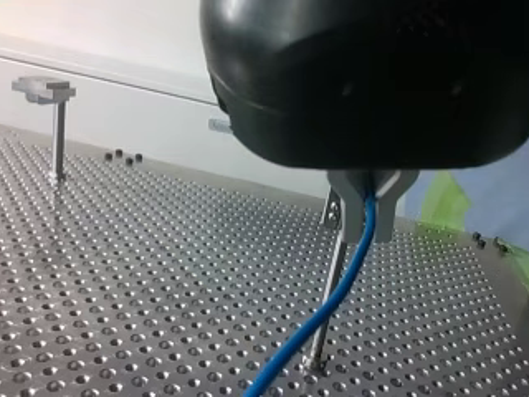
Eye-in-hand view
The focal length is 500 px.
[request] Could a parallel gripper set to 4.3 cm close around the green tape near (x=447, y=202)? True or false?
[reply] false
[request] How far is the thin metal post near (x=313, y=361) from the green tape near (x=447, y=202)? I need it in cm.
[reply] I'd say 45.6 cm.
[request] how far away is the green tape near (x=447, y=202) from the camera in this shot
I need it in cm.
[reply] Estimated at 74.8 cm.
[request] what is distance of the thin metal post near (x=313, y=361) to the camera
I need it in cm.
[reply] That's 34.9 cm.
